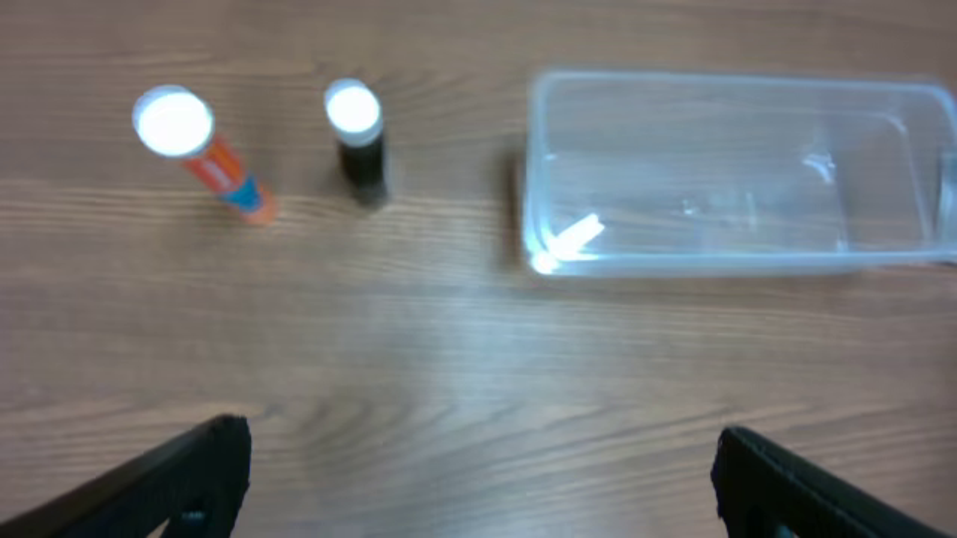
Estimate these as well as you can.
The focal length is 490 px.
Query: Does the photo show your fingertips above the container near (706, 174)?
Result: no
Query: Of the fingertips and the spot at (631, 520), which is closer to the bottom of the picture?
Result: the spot at (631, 520)
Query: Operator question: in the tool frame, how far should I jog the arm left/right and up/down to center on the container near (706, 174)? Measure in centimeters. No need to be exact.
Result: 20 centimeters right, 4 centimeters down
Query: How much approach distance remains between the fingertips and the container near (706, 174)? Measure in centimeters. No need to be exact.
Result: 36 centimeters
